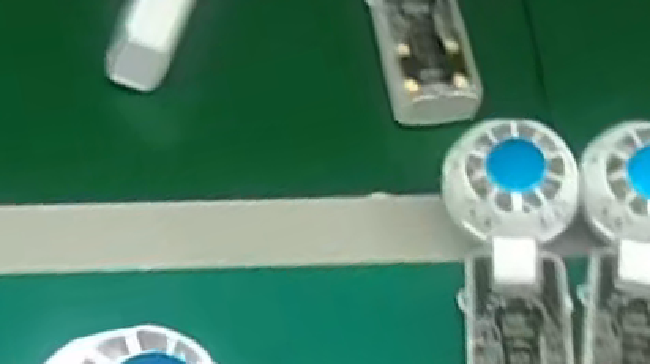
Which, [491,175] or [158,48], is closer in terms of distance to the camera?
[491,175]

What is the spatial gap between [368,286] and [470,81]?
12.9 centimetres

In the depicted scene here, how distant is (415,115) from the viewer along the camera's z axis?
1.841 feet

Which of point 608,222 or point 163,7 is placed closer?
point 608,222

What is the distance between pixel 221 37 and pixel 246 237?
0.729 feet

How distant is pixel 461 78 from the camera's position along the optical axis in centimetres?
56.0

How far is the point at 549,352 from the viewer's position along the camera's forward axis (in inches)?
17.67

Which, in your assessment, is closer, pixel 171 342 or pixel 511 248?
pixel 171 342

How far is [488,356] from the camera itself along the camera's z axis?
0.452 m

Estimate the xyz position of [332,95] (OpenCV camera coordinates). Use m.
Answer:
(0.005, -0.061, 0.725)

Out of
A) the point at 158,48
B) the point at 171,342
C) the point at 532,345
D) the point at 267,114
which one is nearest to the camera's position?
the point at 171,342

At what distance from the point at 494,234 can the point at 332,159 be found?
0.249 m

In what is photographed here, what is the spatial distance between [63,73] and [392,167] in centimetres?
23.3

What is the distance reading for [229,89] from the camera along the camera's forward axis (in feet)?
2.315

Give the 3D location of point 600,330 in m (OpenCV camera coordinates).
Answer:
(0.123, 0.066, 0.462)

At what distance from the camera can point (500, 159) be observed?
48.1cm

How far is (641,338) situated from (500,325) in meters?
0.063

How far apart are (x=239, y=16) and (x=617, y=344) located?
1.212 ft

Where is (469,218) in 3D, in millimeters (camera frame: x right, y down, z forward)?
(68, 17, 483)

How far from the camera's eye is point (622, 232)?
0.485 metres

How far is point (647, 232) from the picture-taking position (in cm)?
47.9

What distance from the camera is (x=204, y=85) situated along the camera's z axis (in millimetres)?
701

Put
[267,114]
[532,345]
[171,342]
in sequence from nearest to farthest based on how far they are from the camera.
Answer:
[171,342] < [532,345] < [267,114]
